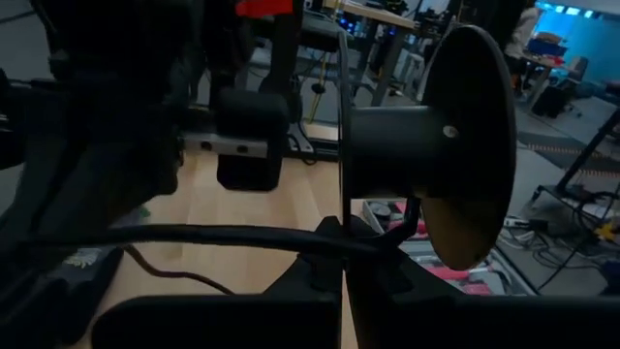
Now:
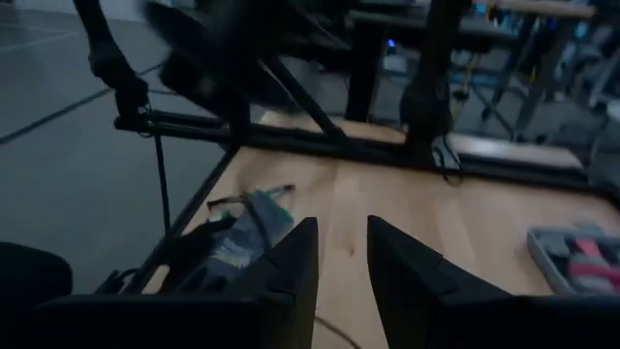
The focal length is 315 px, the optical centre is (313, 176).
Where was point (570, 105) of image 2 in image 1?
[406, 99]
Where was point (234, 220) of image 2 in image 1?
hidden
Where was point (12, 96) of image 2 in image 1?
out of view
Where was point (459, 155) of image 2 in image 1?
[313, 140]
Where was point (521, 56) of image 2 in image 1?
[370, 57]
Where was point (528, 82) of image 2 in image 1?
[376, 79]
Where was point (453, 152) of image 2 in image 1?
[308, 138]
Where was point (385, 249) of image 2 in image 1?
on the gripper
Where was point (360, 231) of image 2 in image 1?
[222, 214]
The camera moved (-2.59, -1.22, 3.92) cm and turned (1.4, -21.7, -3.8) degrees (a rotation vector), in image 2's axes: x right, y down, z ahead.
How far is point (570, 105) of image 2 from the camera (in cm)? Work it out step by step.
Match in image 1: (406, 99)
Lens distortion: small
Without the rotation = (406, 99) rotated by (-1.4, 21.7, 3.8) degrees = (566, 103)
Parallax in x = 566 − 570 = -4 px, too small to triangulate
Depth ≈ 320.2 cm
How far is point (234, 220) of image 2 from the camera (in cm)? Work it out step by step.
Match in image 1: hidden, so can't triangulate
Depth ≈ 42.3 cm
